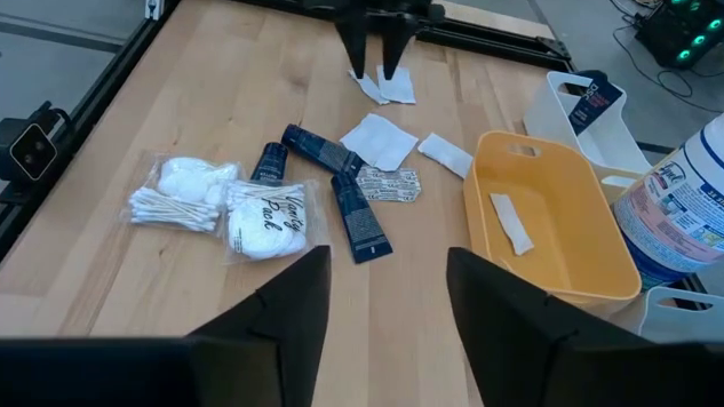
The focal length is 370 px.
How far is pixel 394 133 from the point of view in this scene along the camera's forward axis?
1.711 feet

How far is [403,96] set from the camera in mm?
576

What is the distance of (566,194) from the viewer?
464mm

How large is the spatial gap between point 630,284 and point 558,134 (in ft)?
0.75

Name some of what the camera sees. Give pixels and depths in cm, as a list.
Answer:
- yellow tray (572, 265): 43.5 cm

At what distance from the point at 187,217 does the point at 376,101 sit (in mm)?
322

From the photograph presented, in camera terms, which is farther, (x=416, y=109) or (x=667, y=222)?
(x=416, y=109)

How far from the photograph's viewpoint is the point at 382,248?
0.41 meters

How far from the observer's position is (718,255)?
357 mm

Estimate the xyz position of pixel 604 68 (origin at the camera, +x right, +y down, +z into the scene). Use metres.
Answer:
(1.775, -0.993, 2.705)

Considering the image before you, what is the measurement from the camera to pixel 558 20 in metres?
3.04

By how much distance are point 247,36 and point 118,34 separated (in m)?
1.53

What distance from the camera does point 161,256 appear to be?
350 millimetres

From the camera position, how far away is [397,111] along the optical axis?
21.85 inches

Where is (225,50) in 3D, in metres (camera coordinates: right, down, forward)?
(-0.206, -0.231, 0.554)

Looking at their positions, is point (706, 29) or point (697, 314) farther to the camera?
point (706, 29)

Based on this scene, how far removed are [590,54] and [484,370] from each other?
3.40m

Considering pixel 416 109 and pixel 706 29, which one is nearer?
pixel 416 109
